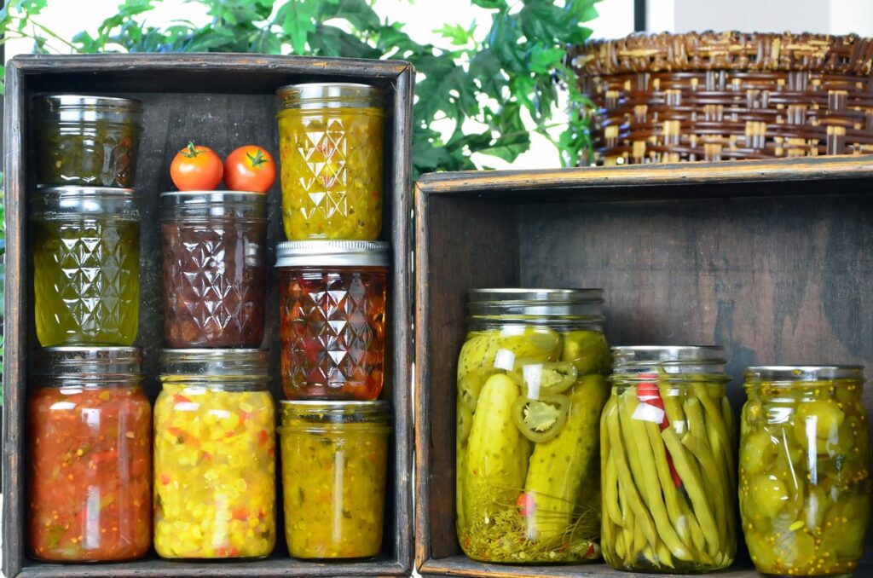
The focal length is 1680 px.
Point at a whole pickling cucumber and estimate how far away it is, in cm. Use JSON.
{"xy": [567, 462], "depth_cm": 102.0}
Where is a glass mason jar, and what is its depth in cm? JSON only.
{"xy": [532, 425], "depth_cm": 101.4}
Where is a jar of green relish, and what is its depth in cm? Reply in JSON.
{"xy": [86, 265], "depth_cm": 104.3}
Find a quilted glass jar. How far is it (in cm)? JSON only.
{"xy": [332, 318], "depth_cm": 105.2}
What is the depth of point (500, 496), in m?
1.020
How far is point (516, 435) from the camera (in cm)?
101.7
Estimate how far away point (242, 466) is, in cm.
103.8
